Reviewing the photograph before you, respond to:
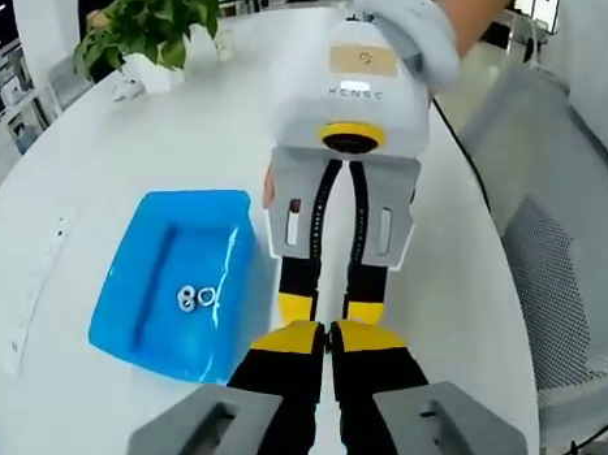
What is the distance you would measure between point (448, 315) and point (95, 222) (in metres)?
0.443

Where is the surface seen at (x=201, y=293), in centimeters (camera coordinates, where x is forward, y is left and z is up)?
(24.1, 9.7, -6.3)

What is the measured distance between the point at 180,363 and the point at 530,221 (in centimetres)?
39.9

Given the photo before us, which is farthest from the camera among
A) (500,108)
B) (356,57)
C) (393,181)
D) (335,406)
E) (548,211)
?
(500,108)

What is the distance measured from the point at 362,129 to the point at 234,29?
4.314 feet

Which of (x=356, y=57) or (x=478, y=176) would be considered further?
(x=478, y=176)

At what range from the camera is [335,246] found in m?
0.267

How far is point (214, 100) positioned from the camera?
1.620ft

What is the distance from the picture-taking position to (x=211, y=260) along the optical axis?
0.265 meters

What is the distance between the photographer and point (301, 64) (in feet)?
0.295

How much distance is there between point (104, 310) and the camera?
0.186 metres

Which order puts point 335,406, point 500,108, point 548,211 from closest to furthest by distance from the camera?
1. point 335,406
2. point 548,211
3. point 500,108

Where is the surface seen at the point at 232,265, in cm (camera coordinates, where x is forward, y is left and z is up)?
(22.2, 6.0, -3.3)

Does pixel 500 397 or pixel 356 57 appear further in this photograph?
pixel 500 397

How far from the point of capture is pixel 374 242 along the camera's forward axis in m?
0.153

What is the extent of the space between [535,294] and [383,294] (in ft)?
0.701

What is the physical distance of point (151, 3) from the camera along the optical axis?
34.7cm

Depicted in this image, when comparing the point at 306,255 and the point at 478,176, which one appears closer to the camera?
the point at 306,255

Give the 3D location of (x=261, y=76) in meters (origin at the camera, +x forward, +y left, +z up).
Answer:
(0.552, 0.104, 0.342)

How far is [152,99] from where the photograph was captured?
55.0 cm

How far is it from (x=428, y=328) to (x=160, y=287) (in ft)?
0.833

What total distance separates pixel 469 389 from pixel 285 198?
0.690 ft

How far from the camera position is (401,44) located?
89 millimetres
